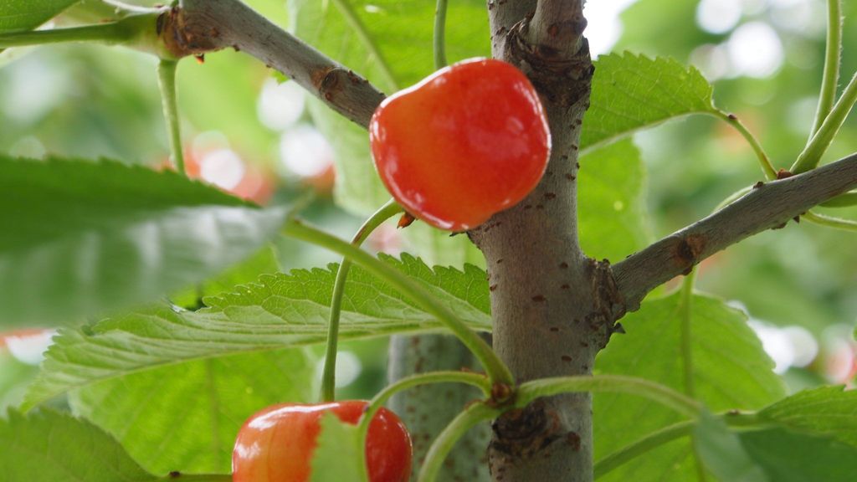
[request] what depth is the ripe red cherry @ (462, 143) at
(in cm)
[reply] It's about 19.1 cm away.
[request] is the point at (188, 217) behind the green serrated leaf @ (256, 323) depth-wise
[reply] No.
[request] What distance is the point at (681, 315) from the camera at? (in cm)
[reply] Somewhere near 27.7 cm.
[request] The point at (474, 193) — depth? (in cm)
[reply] About 19.2 cm from the camera.
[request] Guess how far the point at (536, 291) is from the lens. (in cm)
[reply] 20.4 cm from the camera.
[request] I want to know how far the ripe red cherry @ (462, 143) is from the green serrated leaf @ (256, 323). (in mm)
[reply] roughly 53 mm
